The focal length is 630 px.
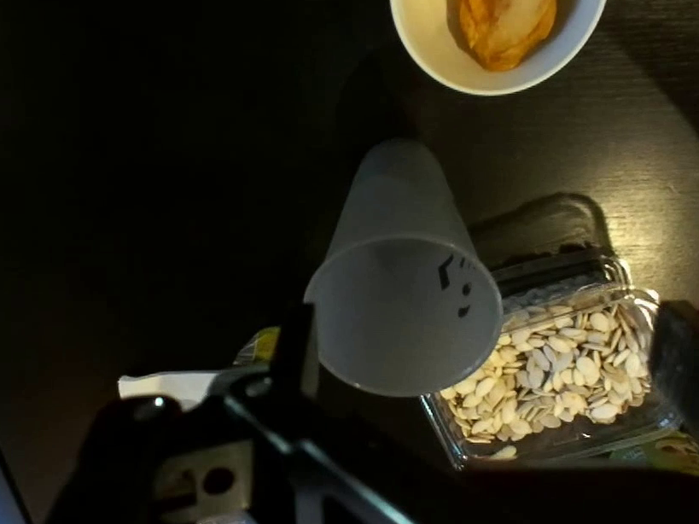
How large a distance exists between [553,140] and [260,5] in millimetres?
217

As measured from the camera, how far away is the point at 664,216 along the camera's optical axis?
0.46m

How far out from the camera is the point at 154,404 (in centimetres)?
11.0

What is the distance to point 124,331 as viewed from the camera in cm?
55.0

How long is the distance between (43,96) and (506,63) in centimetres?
31.6

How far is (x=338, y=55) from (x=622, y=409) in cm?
35.0

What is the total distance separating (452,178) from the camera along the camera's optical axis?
454 millimetres

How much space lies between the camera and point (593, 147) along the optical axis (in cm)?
43.2

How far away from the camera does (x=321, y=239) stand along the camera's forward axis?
19.24 inches

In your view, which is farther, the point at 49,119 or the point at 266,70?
the point at 49,119

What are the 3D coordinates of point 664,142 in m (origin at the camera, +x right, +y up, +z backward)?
(0.219, 0.083, -0.427)

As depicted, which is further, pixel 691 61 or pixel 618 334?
pixel 618 334

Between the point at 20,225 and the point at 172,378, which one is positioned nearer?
the point at 20,225

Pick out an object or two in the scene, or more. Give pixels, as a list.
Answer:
- clear lunchbox [571,445]

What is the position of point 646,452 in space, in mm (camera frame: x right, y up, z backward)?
(240, -154, -501)

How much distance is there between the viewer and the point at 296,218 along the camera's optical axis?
0.48 meters

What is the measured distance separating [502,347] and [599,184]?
0.14 metres

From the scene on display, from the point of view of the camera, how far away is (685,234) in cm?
46.2
